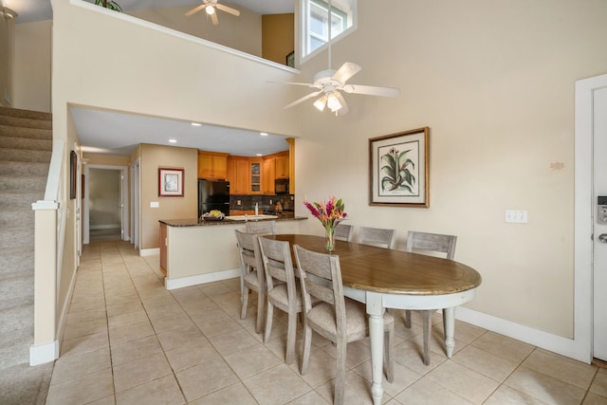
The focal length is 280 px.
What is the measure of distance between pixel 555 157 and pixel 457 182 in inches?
29.2

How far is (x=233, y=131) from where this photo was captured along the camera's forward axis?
14.6 ft

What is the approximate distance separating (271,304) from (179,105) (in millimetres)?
2862

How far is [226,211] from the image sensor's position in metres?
6.51

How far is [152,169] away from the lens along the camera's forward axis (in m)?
5.70

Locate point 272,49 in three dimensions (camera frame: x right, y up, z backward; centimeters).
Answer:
(-75, 374, -681)

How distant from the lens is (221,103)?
3.99 metres

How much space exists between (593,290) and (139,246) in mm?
6593

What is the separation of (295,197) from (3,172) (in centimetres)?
368

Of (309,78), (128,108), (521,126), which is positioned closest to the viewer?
(521,126)

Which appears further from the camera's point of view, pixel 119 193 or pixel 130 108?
pixel 119 193

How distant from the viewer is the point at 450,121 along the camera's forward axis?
2.79m

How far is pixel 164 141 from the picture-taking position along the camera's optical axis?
540cm

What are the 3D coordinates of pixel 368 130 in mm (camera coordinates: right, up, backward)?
(844, 937, -3619)

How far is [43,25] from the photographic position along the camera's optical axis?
5.25 metres

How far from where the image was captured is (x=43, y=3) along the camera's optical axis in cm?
492

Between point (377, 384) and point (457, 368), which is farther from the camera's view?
point (457, 368)

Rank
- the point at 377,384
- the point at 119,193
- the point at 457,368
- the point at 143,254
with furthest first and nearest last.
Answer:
the point at 119,193 > the point at 143,254 > the point at 457,368 > the point at 377,384

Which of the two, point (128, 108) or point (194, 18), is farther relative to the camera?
point (194, 18)

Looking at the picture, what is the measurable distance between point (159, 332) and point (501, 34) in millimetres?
4035

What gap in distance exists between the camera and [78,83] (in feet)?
9.91

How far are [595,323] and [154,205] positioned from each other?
21.2ft

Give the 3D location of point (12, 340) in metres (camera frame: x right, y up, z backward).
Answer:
(-2.15, -1.02, -2.06)
